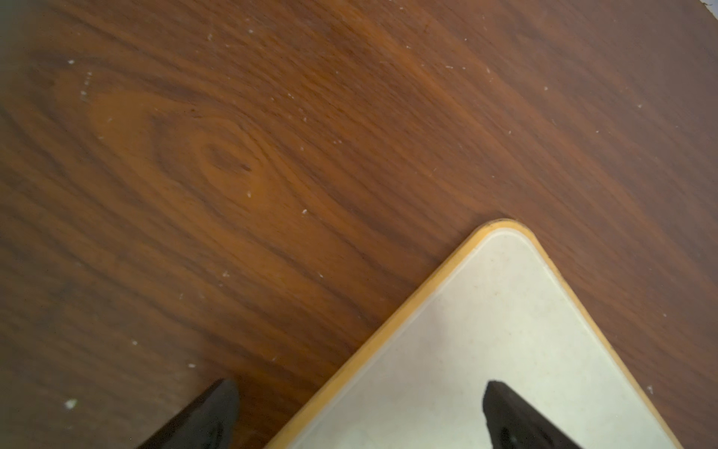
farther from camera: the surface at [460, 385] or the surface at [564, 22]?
surface at [564, 22]
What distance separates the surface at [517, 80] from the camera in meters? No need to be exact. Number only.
0.16
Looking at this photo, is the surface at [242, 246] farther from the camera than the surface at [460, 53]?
No
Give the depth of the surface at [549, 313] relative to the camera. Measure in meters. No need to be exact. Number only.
0.14
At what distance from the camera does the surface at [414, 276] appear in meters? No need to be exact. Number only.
0.12
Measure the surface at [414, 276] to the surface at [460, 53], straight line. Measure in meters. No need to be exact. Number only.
0.13
